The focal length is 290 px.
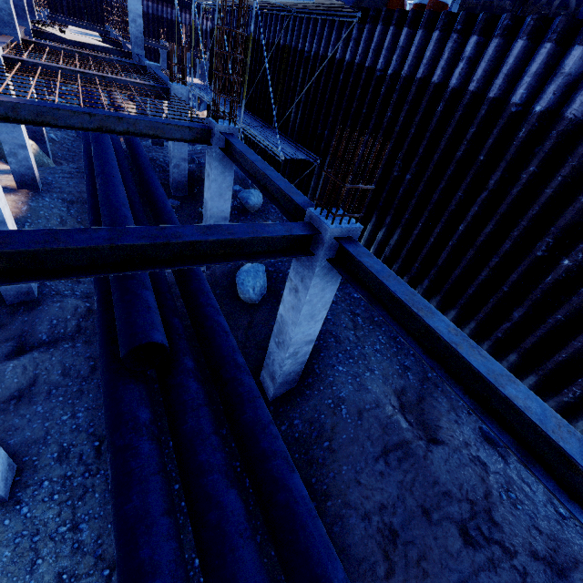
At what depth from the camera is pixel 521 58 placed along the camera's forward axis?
5.47 m

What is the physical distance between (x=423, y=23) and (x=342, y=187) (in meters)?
4.39

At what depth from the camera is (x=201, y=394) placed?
4734 mm

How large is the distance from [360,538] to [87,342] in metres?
7.05

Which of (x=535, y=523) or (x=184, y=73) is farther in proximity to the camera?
(x=184, y=73)

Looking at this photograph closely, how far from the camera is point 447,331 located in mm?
2977

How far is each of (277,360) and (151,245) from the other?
3551 millimetres

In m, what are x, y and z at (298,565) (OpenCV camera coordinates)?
(0.08, 3.21, 3.41)

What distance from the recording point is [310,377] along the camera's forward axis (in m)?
6.67

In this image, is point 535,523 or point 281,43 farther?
point 281,43

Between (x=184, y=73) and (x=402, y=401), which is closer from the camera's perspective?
(x=402, y=401)

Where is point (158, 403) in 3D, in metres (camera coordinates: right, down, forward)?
(-2.81, 2.37, 6.18)

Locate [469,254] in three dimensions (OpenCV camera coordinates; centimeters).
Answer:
(409, -85, 669)

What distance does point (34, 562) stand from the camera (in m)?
4.03

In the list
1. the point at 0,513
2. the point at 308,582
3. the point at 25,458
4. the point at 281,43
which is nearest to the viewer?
the point at 308,582

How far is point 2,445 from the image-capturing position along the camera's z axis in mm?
5145

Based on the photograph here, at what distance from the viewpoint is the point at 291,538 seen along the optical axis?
3.57m

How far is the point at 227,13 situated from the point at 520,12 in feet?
50.2

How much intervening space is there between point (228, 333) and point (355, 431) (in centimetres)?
317

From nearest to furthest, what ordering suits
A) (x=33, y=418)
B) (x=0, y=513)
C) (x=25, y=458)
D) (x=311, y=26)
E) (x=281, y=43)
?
(x=0, y=513) < (x=25, y=458) < (x=33, y=418) < (x=311, y=26) < (x=281, y=43)

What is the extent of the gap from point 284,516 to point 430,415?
3807 mm

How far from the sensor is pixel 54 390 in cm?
608

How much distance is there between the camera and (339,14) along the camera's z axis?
880 cm
